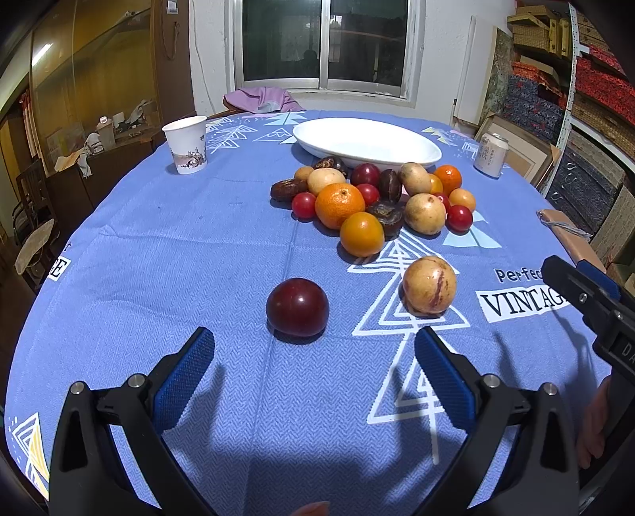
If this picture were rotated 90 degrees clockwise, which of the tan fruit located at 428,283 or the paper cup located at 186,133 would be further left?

the tan fruit

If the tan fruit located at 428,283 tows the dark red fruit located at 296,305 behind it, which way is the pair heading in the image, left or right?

right

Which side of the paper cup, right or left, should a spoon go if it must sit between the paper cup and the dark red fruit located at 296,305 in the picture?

right

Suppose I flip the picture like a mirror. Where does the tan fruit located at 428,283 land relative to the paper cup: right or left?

left

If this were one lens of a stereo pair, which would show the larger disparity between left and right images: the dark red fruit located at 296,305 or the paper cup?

the dark red fruit

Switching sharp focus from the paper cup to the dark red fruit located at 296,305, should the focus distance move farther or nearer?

nearer

